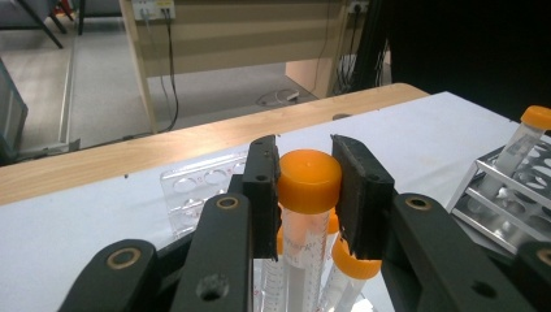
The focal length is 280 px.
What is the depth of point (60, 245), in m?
0.24
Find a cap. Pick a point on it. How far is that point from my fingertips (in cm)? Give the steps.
Where the fingertips would meet: at (299, 174), depth ≈ 11.4 cm
Cap: at (536, 116), depth ≈ 22.0 cm
Forward = object depth − fingertip depth = 22.0 − 11.4 = 10.6 cm
Right of the fingertips ≈ 19.5 cm
Down from the fingertips ≈ -3.9 cm
Total distance = √(forward² + right² + down²) = √(10.6² + 19.5² + (-3.9)²) = 22.5 cm
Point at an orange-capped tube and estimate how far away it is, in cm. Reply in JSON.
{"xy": [308, 183], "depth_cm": 8.2}
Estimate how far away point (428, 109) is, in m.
0.50
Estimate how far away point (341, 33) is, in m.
1.68
